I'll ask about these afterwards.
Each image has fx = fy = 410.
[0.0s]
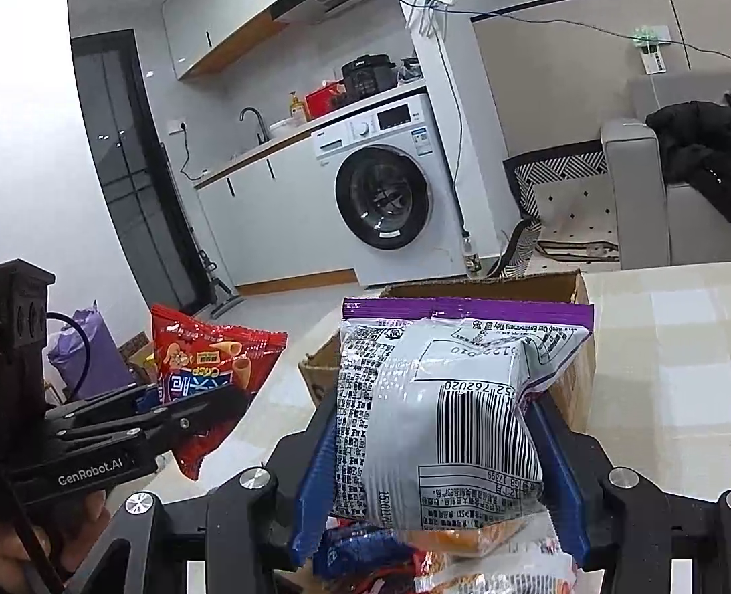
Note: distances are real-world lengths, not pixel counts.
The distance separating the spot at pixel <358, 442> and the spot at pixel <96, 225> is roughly 2.1m.
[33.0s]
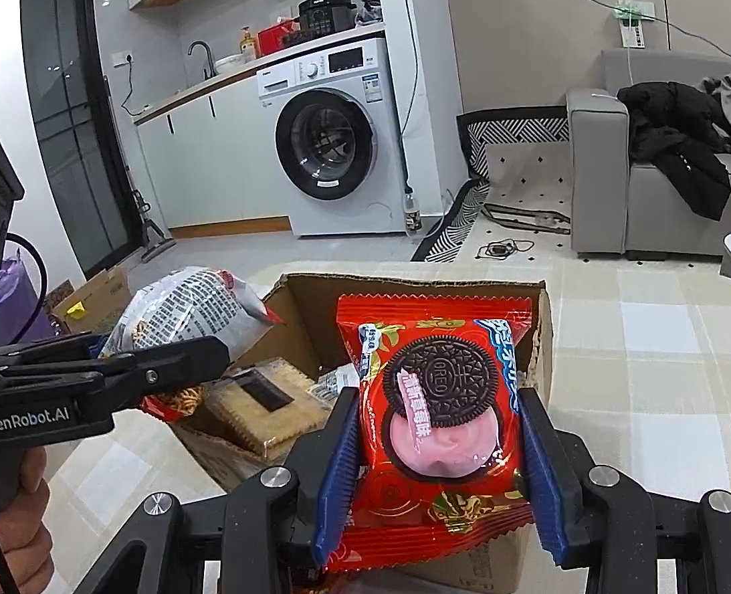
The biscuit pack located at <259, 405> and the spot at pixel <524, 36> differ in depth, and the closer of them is the biscuit pack located at <259, 405>.
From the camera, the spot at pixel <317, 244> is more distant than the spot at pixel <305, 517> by 2.0m.
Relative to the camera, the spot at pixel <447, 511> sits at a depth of 0.1m.
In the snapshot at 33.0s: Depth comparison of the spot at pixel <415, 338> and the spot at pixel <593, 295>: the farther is the spot at pixel <593, 295>.
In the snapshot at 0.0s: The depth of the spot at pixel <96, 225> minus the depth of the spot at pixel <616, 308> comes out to 1.3m.
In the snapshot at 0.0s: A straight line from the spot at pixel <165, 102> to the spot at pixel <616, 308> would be 3.2m long.
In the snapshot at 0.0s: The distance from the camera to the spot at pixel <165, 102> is 2.6m.
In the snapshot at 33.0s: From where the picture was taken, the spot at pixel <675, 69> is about 1.3m away.
